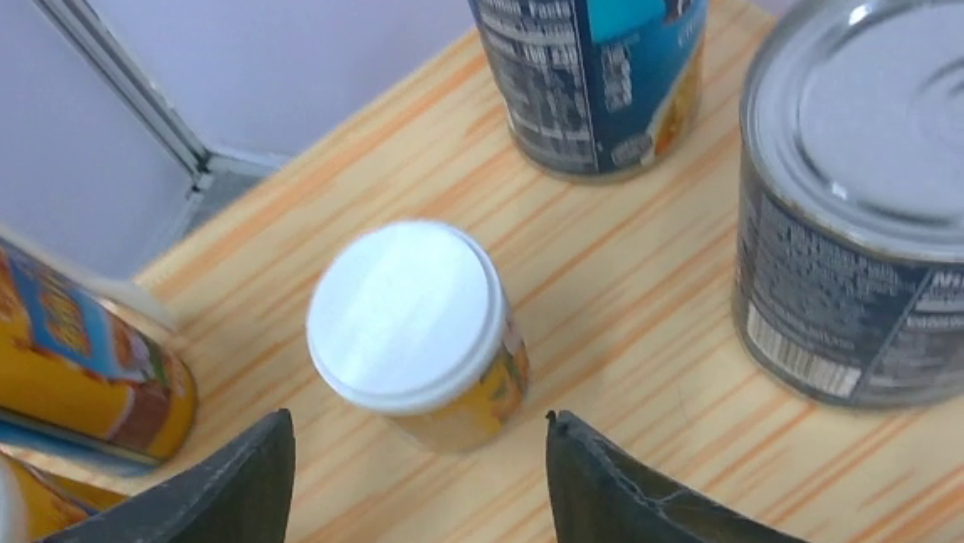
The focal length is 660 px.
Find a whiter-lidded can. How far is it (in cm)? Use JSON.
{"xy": [413, 337], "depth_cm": 20.9}
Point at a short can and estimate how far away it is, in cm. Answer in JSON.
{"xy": [850, 246], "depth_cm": 14.0}
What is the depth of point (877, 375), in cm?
18.5
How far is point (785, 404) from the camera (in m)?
0.23
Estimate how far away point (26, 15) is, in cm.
64.7
